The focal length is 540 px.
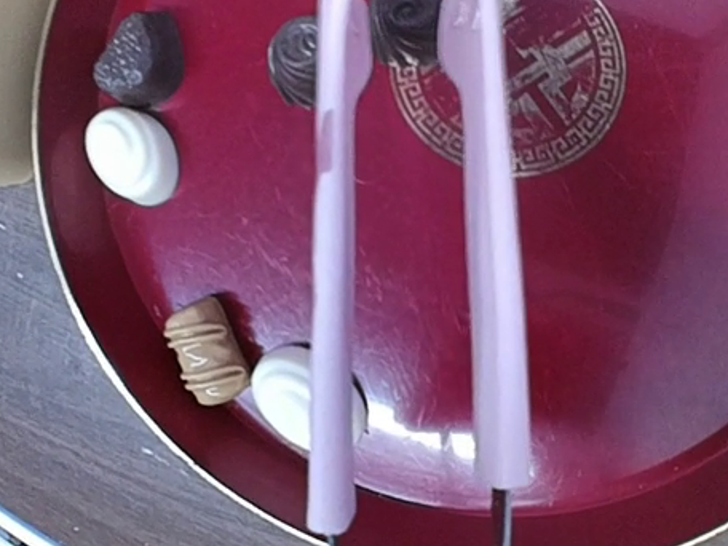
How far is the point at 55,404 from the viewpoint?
0.636 feet

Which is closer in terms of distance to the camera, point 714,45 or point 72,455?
point 714,45

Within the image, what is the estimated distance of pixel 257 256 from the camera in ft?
0.55

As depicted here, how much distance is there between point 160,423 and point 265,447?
1.37 inches

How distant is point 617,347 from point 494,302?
9.1 centimetres

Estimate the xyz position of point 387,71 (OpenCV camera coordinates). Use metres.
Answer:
(0.006, -0.060, 0.153)

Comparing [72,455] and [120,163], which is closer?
[120,163]

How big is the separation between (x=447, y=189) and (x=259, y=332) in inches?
2.87

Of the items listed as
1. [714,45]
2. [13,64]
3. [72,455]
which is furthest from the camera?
[72,455]

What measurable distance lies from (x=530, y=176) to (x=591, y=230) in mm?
24

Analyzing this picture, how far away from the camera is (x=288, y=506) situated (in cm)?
15.1

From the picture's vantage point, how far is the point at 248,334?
0.17 m

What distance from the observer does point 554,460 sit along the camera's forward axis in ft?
0.50

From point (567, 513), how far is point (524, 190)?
0.10m

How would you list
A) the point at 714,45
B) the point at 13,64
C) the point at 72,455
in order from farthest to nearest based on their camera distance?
1. the point at 72,455
2. the point at 13,64
3. the point at 714,45

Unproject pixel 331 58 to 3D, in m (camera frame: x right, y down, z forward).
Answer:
(-0.006, -0.038, 0.091)

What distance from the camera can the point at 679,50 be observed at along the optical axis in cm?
13.6

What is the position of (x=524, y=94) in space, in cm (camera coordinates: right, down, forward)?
(4.5, -5.2, 14.6)

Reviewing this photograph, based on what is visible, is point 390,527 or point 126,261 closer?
point 390,527

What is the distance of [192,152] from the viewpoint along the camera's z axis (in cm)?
16.8

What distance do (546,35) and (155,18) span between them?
12.4 cm

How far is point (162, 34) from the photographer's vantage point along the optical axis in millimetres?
158

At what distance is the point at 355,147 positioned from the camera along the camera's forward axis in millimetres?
157
